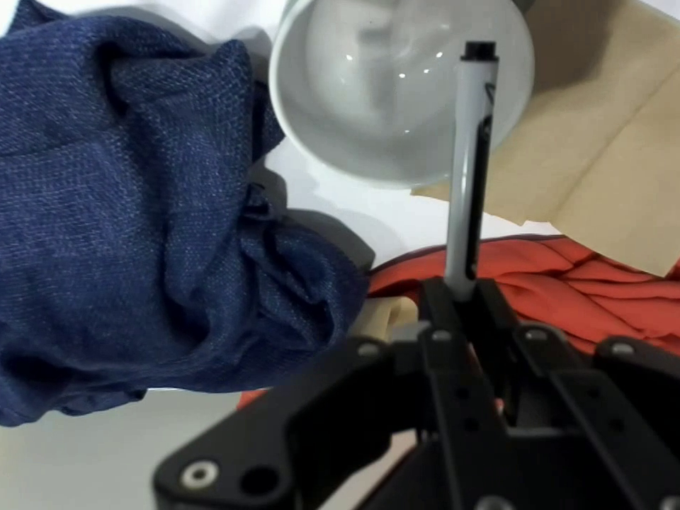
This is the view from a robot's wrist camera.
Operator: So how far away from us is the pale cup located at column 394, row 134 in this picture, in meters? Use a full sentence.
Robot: The camera is separated from the pale cup located at column 394, row 134 by 0.317 meters.
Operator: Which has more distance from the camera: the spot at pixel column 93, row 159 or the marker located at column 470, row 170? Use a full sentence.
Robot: Of the marker located at column 470, row 170 and the spot at pixel column 93, row 159, the camera is farther from the spot at pixel column 93, row 159.
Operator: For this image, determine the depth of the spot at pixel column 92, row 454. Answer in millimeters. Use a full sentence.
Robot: The estimated depth of the spot at pixel column 92, row 454 from the camera is 632 millimeters.
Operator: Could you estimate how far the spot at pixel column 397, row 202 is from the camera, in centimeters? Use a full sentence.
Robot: From the viewpoint of this photo, the spot at pixel column 397, row 202 is 41.6 centimeters away.
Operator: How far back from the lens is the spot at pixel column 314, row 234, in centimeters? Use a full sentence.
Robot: The spot at pixel column 314, row 234 lies at roughly 40.4 centimeters from the camera.
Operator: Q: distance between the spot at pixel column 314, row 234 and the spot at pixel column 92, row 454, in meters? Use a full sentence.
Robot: A straight line from the spot at pixel column 314, row 234 to the spot at pixel column 92, row 454 would be 0.438 meters long.
